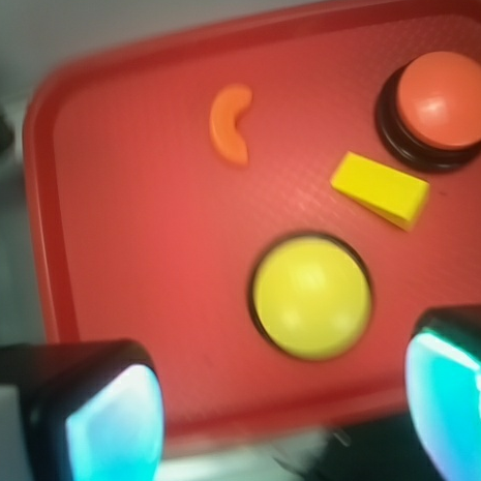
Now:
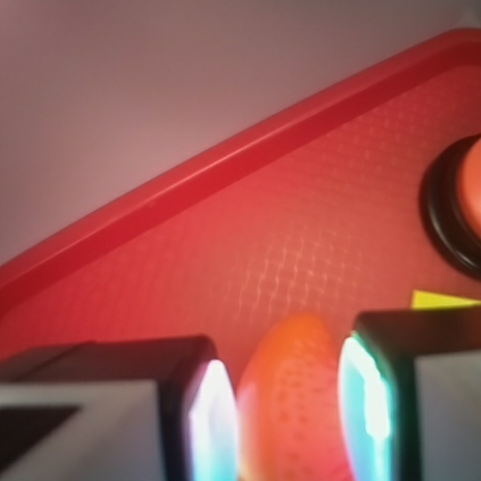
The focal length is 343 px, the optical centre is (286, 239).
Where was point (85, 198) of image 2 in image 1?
[153, 27]
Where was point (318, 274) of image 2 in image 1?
[287, 123]
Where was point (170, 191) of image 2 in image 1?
[208, 38]
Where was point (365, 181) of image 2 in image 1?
[345, 72]
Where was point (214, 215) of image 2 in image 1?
[232, 64]
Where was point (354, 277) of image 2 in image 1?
[311, 133]
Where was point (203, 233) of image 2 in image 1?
[221, 73]
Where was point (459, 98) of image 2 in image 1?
[443, 37]
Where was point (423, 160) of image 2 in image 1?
[394, 71]
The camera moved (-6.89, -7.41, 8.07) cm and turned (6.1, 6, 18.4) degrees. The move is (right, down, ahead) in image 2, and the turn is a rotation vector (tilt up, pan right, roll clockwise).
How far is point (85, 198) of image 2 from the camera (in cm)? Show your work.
Same point in image 1: (153, 27)
Lens distortion: too large to triangulate
Depth by eye: about 18.4 cm
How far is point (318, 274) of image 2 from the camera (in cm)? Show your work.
Same point in image 1: (287, 123)
Lens distortion: small
Without the rotation = (287, 123) rotated by (-6.1, -6, -18.4) degrees = (222, 172)
Shift in y = 172 - 274 = -102 px
Pixels from centre = 172 - 239 = -67 px
Depth = (focal length * move down - pixels from centre * move ahead) / shift = (343 * (-7.41) - (-67) * 8.07) / (-102) = (-2541.63 - (-540.69)) / (-102) = -2000.94 / (-102) = 19.6 cm
